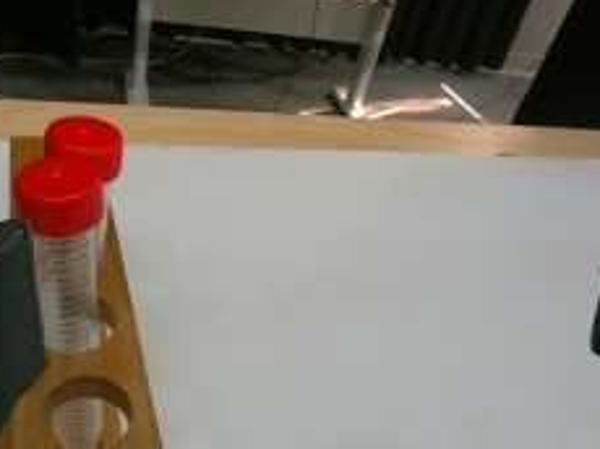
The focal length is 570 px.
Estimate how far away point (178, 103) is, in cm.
179.0
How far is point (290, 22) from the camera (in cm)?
177.4
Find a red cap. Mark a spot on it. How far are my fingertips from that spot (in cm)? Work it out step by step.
Where the fingertips would meet: pixel (311, 258), depth ≈ 11.4 cm
Red cap: pixel (58, 184), depth ≈ 13.4 cm
Forward = object depth - fingertip depth = 13.4 - 11.4 = 2.0 cm
Right of the fingertips ≈ -5.8 cm
Down from the fingertips ≈ -1.6 cm
Distance = sqrt(forward^2 + right^2 + down^2) = sqrt(2.0^2 + (-5.8)^2 + (-1.6)^2) = 6.3 cm
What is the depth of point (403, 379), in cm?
28.2
